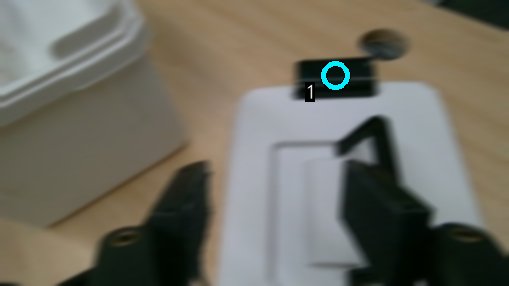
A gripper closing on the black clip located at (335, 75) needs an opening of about 33 mm.
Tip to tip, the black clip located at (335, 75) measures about 63 mm.
